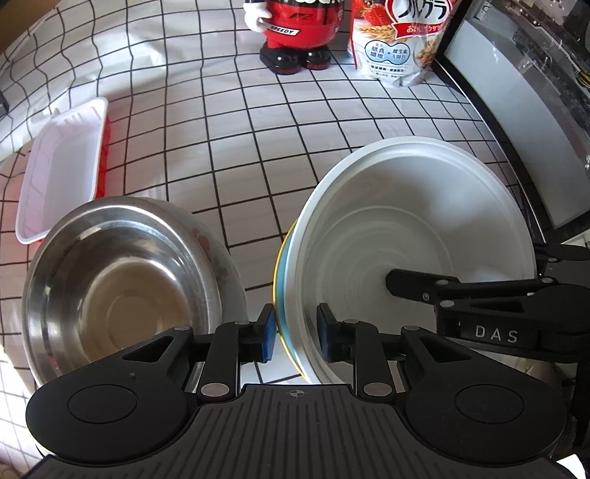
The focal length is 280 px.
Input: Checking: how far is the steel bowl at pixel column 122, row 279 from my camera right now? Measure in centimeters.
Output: Around 20.1 centimeters.
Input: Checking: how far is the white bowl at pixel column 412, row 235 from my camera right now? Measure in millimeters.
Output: Around 168 millimeters.
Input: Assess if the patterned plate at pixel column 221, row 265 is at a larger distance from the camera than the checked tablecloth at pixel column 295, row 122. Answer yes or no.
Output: No.
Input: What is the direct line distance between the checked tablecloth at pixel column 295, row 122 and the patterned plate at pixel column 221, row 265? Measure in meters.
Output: Around 0.193 meters.
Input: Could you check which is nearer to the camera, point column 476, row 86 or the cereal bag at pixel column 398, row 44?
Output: The cereal bag at pixel column 398, row 44.
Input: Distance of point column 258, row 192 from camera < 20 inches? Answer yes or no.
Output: Yes.
